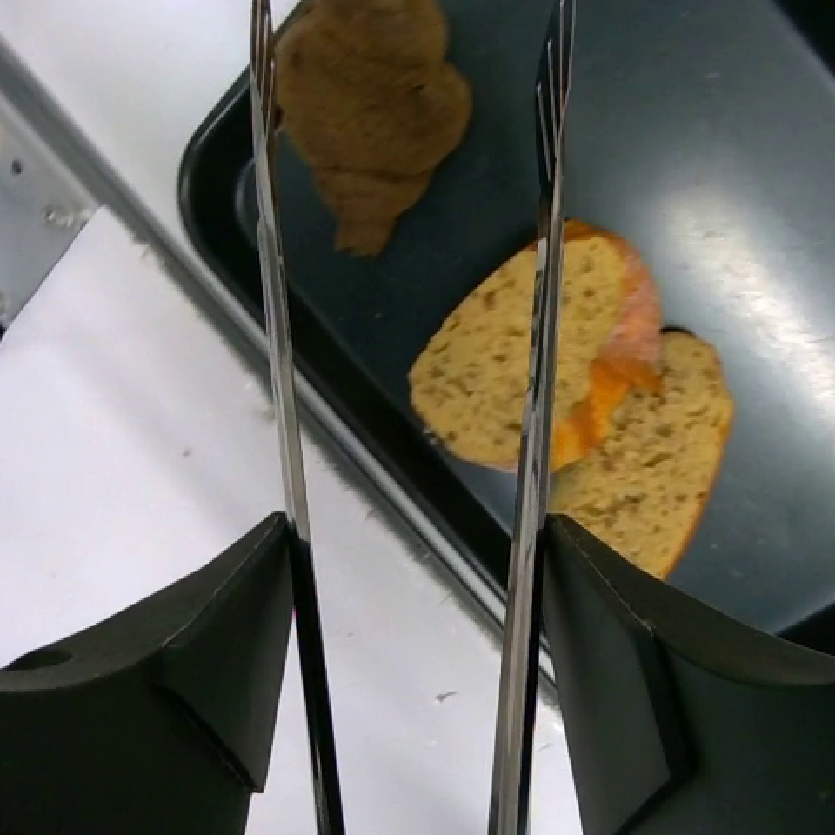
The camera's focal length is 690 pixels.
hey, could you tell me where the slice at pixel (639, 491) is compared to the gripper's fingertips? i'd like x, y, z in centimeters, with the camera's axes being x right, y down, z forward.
(8.5, 0.4, 11.9)
